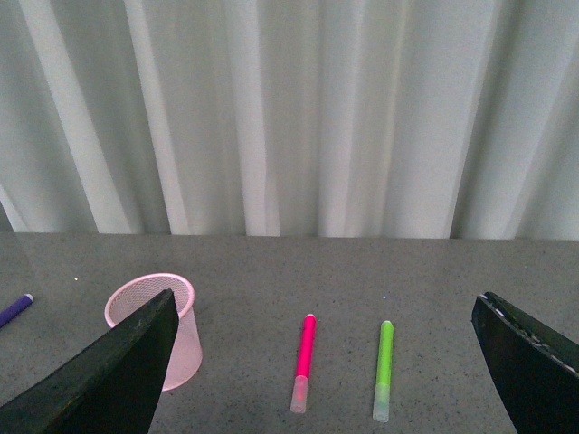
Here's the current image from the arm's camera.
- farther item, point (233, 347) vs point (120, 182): point (120, 182)
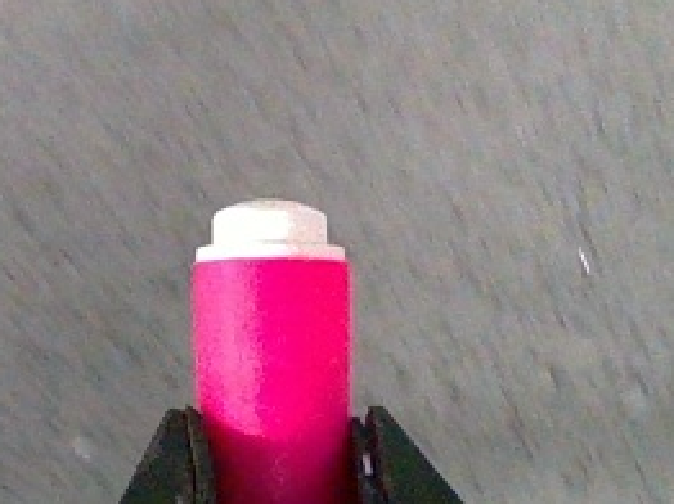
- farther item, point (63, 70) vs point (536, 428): point (63, 70)
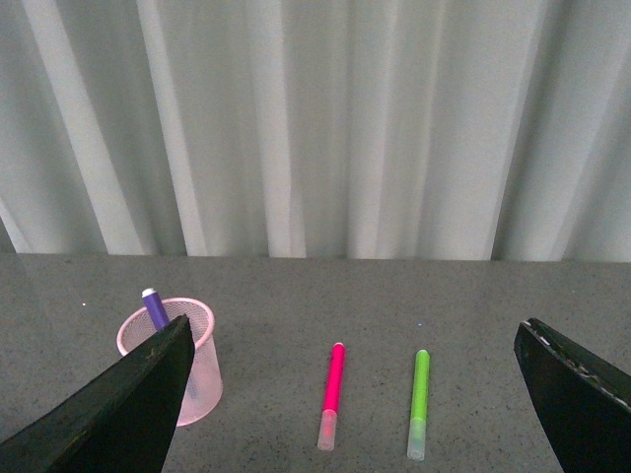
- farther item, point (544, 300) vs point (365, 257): point (365, 257)
